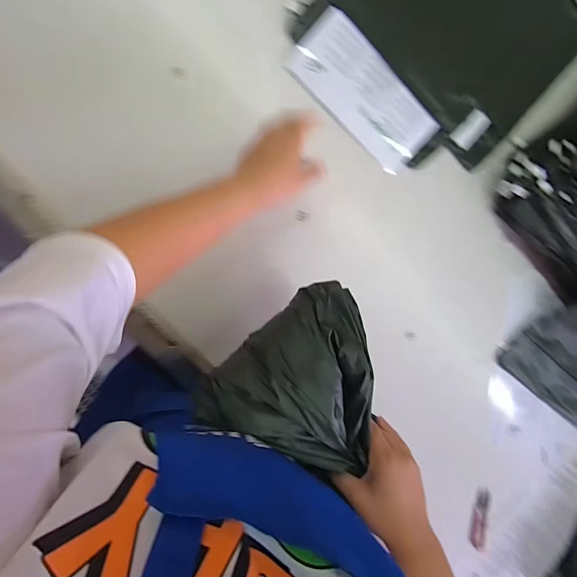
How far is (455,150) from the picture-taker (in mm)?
527

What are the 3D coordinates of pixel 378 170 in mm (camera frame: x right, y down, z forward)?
(131, -172, 510)

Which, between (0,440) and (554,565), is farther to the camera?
(554,565)

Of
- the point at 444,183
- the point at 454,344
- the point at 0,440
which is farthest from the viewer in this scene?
the point at 454,344

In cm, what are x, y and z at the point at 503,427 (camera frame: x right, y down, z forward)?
(37.0, 24.0, 62.0)

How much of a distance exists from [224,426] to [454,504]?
20.03 inches

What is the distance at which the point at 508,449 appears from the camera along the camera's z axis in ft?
2.062

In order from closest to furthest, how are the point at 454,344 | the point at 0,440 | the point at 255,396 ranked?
the point at 0,440
the point at 255,396
the point at 454,344

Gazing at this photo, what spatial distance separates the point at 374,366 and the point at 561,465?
1.300 feet

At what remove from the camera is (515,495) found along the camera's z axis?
0.639 metres

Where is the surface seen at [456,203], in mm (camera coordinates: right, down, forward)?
(259, -131, 543)

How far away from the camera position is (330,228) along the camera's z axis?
20.50 inches

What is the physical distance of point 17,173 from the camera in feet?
1.393

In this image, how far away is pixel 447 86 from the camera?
50.0cm

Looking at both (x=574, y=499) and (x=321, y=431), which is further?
(x=574, y=499)

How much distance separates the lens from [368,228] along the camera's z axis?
543 mm

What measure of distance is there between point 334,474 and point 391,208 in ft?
1.229

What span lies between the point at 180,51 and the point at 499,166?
49.6 centimetres

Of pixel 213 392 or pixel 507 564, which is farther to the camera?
pixel 507 564

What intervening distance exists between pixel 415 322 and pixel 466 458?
0.256m

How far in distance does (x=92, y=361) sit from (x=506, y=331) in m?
0.604

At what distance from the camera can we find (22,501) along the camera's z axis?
15.9 cm

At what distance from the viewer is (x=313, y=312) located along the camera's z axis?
0.392 m
